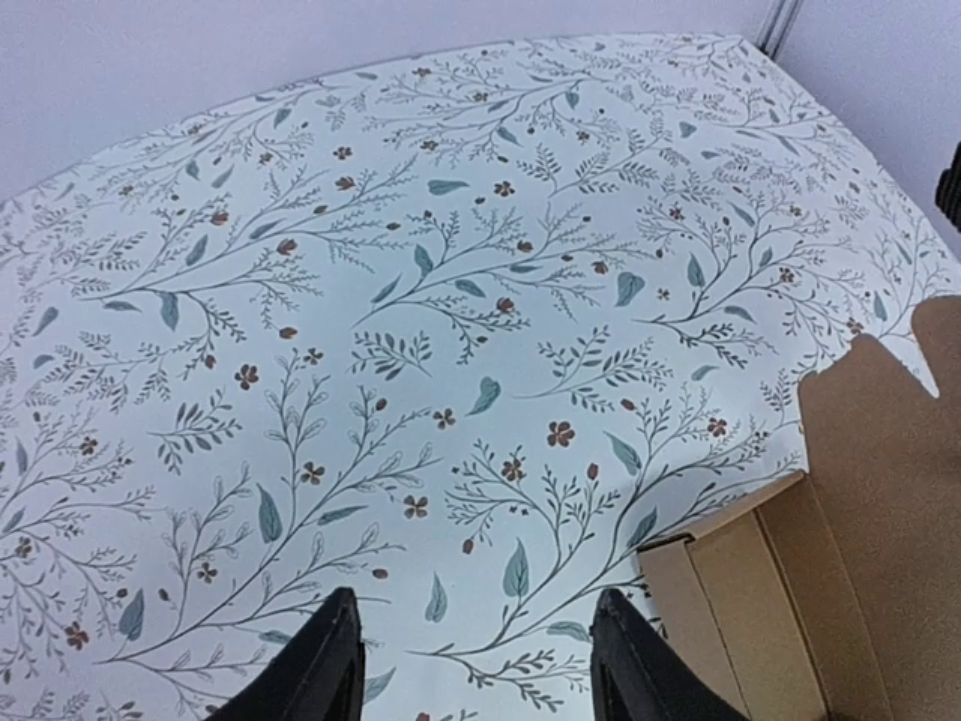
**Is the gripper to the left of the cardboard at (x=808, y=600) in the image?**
yes

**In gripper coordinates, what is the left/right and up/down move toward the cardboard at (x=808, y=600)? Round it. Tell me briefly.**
Go 0.19 meters to the right and 0.14 meters down.

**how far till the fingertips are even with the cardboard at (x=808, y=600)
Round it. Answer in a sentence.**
Moving straight along its axis, the tool tip reaches the level of the cardboard at (x=808, y=600) after 0.09 meters.

